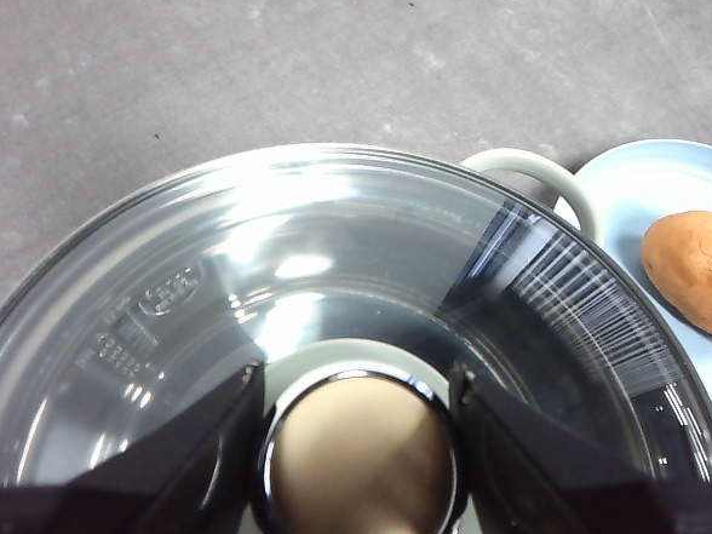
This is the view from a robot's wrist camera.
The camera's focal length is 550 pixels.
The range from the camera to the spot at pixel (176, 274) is 19.7 cm.
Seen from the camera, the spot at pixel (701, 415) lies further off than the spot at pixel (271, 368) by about 4.7 cm.
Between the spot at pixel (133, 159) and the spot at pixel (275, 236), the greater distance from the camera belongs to the spot at pixel (133, 159).
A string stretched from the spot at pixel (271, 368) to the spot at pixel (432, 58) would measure 34.5 cm.
